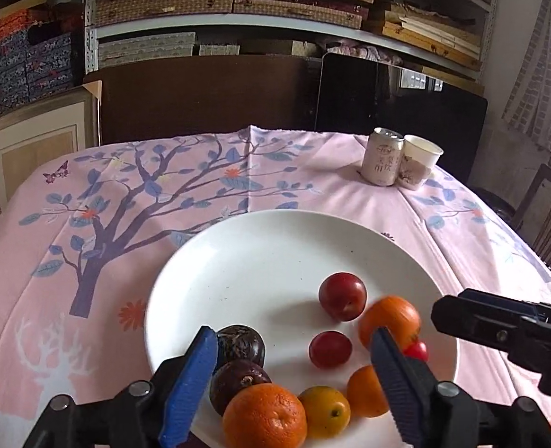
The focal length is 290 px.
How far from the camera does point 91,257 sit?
28.3 cm

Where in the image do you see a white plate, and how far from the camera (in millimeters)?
[250,251], 291 millimeters

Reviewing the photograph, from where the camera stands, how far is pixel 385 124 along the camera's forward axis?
1170mm

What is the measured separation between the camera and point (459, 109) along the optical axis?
3.870 ft

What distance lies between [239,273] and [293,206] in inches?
6.15

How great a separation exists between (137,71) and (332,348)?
3.847ft

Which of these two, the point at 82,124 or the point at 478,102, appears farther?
the point at 478,102

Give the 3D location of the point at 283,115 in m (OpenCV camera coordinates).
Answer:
(0.030, -0.453, 1.159)

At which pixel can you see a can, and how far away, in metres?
[384, 156], 0.452 metres

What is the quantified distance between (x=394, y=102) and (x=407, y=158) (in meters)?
0.835

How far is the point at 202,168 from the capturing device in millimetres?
468

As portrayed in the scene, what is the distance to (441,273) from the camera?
12.20 inches

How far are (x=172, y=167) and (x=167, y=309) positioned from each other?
1.036 ft

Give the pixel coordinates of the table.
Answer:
(13, 327)

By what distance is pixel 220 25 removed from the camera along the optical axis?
39.49 inches

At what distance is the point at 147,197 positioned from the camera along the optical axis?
0.388 m

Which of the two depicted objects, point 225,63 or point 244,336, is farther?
point 225,63

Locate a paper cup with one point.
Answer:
(421, 161)

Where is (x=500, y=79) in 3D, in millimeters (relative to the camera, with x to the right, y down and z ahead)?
(1198, -855, 1100)

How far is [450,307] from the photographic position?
114 millimetres

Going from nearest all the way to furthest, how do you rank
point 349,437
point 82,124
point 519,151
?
point 349,437 < point 82,124 < point 519,151
